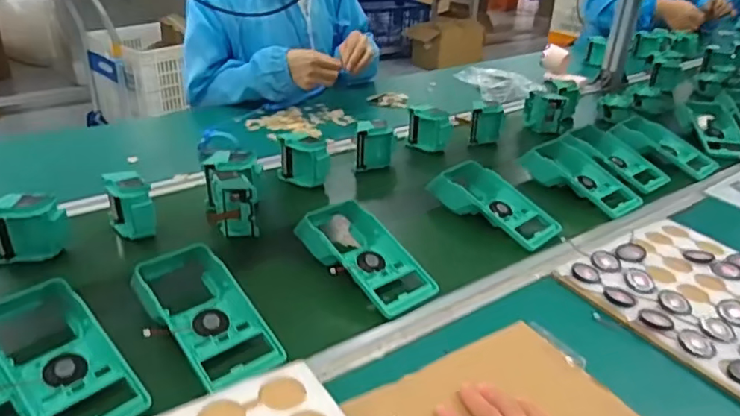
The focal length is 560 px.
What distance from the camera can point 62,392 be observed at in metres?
0.48

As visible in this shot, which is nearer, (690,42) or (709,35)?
(690,42)

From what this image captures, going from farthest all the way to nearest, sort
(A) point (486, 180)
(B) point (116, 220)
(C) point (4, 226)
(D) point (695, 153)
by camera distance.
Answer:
(D) point (695, 153) → (A) point (486, 180) → (B) point (116, 220) → (C) point (4, 226)

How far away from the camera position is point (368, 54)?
1.20m

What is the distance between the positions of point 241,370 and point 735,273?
614 mm

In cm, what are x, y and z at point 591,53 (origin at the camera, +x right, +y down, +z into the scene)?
(68.8, -48.0, 173.0)

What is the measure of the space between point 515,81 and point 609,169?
1.615 feet

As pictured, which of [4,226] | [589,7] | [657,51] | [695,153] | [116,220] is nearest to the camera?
[4,226]

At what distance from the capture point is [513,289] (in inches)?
25.15

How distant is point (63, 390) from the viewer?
486 millimetres

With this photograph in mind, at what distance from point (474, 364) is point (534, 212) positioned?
35.2 cm

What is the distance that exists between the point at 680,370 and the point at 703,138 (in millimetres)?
759

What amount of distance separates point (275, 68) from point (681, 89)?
4.419 feet

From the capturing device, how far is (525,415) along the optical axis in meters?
0.47

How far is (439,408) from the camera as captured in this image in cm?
49.5

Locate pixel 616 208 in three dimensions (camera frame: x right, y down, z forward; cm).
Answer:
(37.4, 0.1, 84.6)

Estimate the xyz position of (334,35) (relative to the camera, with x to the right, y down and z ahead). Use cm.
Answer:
(-8.8, -42.9, 138.7)

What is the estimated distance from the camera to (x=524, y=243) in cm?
75.8

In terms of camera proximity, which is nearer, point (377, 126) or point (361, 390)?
point (361, 390)

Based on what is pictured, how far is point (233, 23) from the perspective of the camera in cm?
121.0

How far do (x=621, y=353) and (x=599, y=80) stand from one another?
1.09 meters

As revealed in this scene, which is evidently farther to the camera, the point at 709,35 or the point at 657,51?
the point at 709,35

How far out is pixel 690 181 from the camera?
99.1 cm
